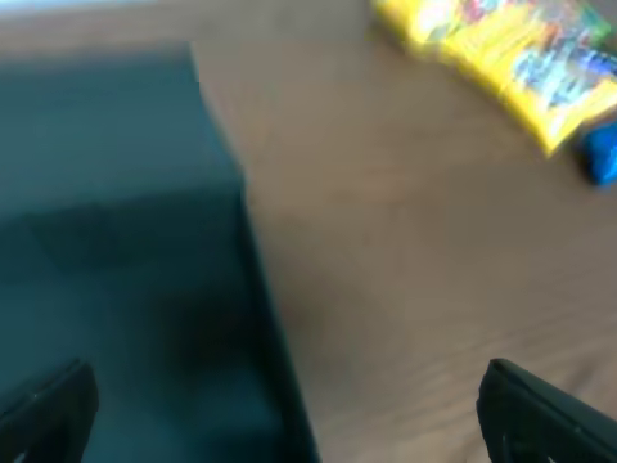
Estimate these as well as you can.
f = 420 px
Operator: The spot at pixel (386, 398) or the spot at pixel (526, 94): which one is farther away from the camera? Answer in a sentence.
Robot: The spot at pixel (526, 94) is more distant.
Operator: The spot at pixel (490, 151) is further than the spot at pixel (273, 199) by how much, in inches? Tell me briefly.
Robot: Roughly 2.7 in farther from the camera.
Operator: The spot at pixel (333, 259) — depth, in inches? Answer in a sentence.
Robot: The depth is 12.4 in.
